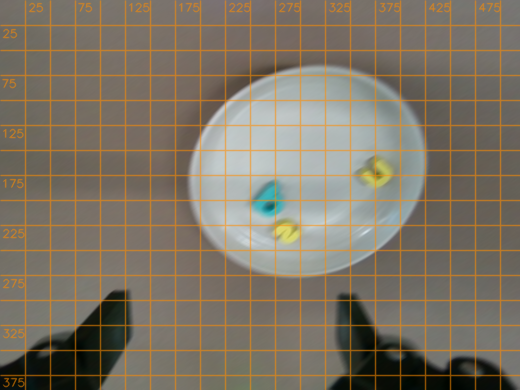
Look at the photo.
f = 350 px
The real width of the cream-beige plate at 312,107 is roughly 7.8 inches.
